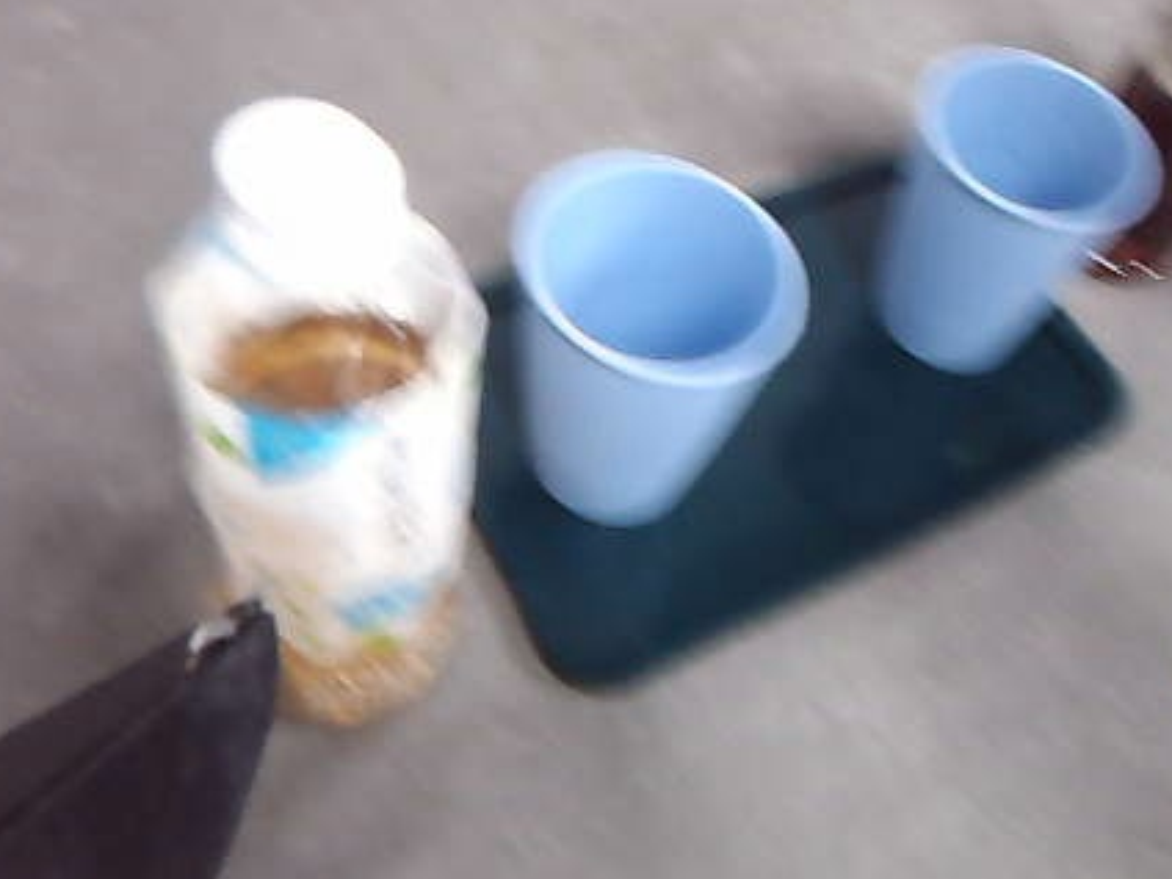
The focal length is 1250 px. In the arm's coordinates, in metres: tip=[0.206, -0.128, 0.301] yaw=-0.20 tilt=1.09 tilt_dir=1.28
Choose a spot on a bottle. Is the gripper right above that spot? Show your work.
Bottle: pixel (319, 319)
Where the gripper would land: below the picture
Error right in the picture ~ -0.071 m
Error up in the picture ~ 0.114 m
Picture right, in the arm's axes = (cos(yaw), sin(yaw)) = (cos(-0.20), sin(-0.20)) = (0.980, -0.199)
Picture up, in the arm's axes = (-sin(yaw), cos(yaw)) = (0.199, 0.980)
Move = error right * picture right + error up * picture up = -0.071 * (0.980, -0.199) + 0.114 * (0.199, 0.980) = (-0.047, 0.126) m
Goal = tip + move = (0.206, -0.128) + (-0.047, 0.126) = (0.159, -0.002) m
Length of the move = sqrt((-0.047)**2 + 0.126**2) = 0.134 m
Lined up (within 0.02 m)? 0.134 >= 0.02, so no
